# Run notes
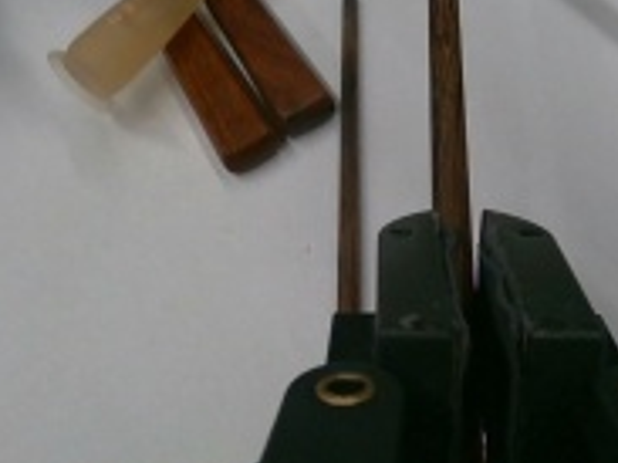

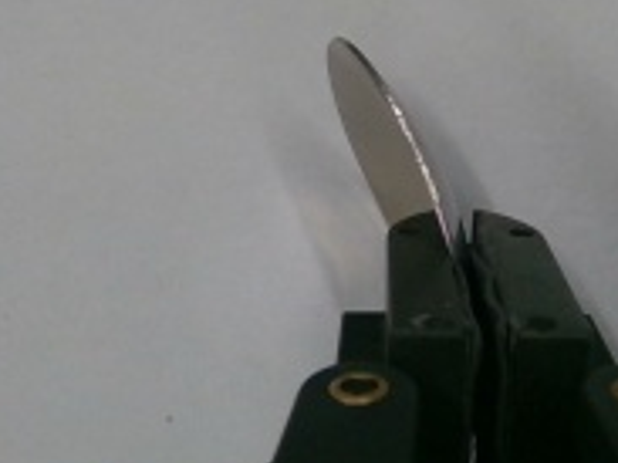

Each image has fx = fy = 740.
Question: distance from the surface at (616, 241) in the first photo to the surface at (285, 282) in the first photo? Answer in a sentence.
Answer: Measured point to point, the surface at (616, 241) in the first photo and the surface at (285, 282) in the first photo are 3.2 inches apart.

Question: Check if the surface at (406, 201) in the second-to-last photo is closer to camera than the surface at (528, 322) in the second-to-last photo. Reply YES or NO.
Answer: NO

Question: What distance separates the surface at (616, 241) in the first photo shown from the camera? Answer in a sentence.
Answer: The camera is separated from the surface at (616, 241) in the first photo shown by 6.6 inches.

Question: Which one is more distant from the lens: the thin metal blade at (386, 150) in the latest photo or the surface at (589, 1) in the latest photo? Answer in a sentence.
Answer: Depth comparison of the thin metal blade at (386, 150) in the latest photo and the surface at (589, 1) in the latest photo: the farther is the surface at (589, 1) in the latest photo.

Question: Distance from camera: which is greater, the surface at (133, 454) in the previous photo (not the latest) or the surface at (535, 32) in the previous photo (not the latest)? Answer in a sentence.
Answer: Of the surface at (133, 454) in the previous photo (not the latest) and the surface at (535, 32) in the previous photo (not the latest), the more remote from the camera is the surface at (535, 32) in the previous photo (not the latest).

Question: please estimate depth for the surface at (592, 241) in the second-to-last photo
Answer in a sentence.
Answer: The estimated depth of the surface at (592, 241) in the second-to-last photo from the camera is 6.7 inches.

